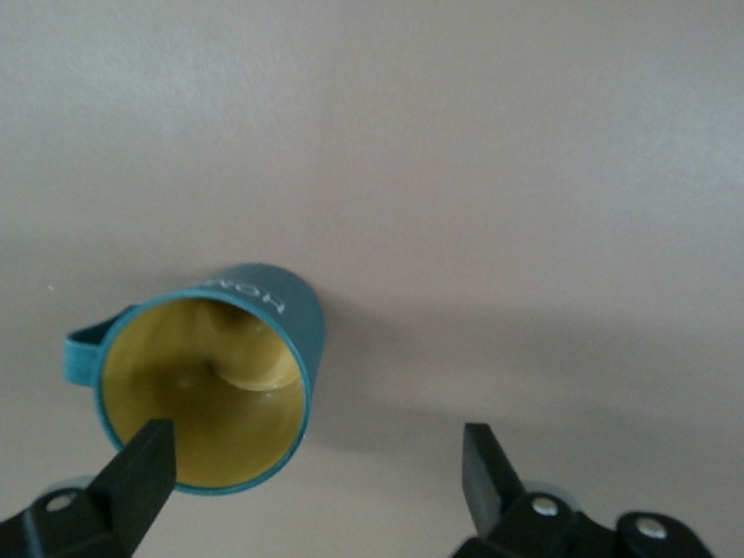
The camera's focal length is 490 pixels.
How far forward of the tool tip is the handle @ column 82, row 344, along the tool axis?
0.040 m
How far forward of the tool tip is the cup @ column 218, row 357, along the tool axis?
0.116 m
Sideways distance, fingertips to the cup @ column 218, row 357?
0.066 m left
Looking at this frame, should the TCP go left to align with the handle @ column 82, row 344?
yes
